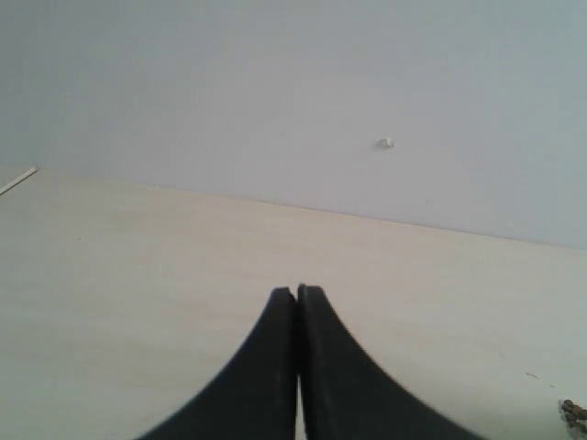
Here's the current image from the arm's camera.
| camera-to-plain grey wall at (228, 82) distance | 621 mm |
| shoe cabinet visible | No |
